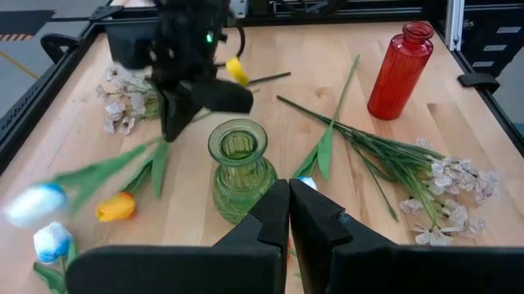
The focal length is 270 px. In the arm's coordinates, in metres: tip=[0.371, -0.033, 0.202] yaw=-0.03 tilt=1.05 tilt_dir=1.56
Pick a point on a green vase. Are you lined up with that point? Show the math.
Green vase: at (244, 179)
Going straight down, the gripper lands: below the image
Error right in the image ≈ -0.032 m
Error up in the image ≈ 0.080 m
Image right, in the arm's axes = (cos(yaw), sin(yaw)) = (cos(-0.03), sin(-0.03)) = (1.000, -0.030)
Image up, in the arm's axes = (-sin(yaw), cos(yaw)) = (0.030, 1.000)
Move = error right * image right + error up * image up = -0.032 * (1.000, -0.030) + 0.080 * (0.030, 1.000) = (-0.030, 0.081) m
Goal = tip + move = (0.371, -0.033) + (-0.030, 0.081) = (0.341, 0.048) m
Length of the move = sqrt((-0.030)^2 + 0.081^2) = 0.086 m
Lined up (within 0.02 m)? 0.086 >= 0.02, so no
